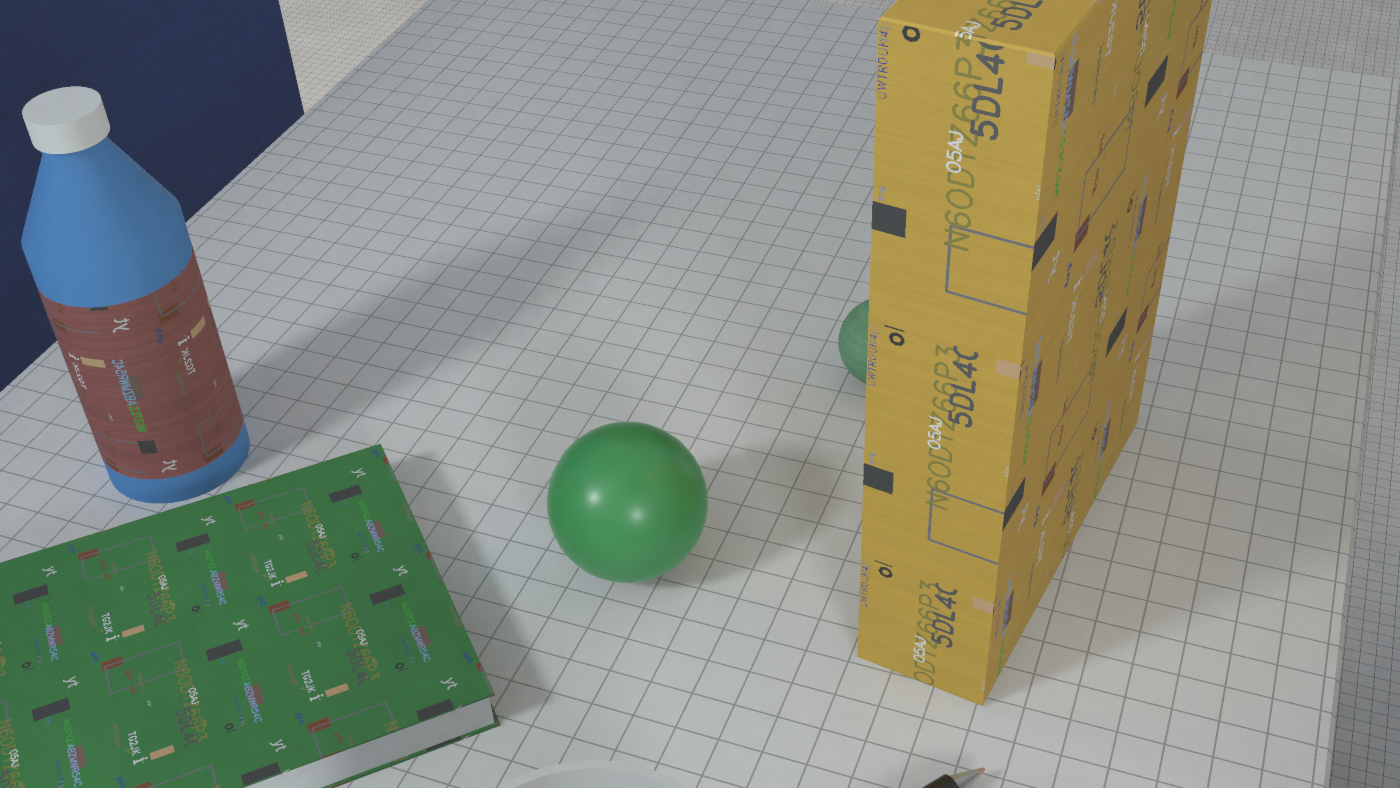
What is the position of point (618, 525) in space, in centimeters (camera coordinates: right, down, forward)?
(-3.2, 5.2, 63.1)

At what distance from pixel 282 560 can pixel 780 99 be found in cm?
45.8

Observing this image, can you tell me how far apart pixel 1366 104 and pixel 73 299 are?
28.51 inches

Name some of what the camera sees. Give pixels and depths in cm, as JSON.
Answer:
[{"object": "bottle", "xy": [128, 308], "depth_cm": 65.7}]

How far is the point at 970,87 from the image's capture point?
45.7 centimetres

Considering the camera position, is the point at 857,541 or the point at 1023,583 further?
the point at 857,541

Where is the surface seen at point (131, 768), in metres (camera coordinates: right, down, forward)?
(-0.208, 0.137, 0.587)

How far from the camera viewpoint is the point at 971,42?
44.8 centimetres

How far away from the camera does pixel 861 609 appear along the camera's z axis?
61.9 cm

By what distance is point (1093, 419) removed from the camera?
64.1cm

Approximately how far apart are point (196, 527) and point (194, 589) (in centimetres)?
3.7

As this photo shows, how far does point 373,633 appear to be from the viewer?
633mm

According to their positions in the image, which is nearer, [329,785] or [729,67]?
[329,785]

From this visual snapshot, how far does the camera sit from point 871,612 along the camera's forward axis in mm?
617

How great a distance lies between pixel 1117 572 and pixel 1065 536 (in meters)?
0.03

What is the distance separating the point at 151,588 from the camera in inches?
25.86

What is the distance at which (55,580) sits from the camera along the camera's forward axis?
0.66 meters
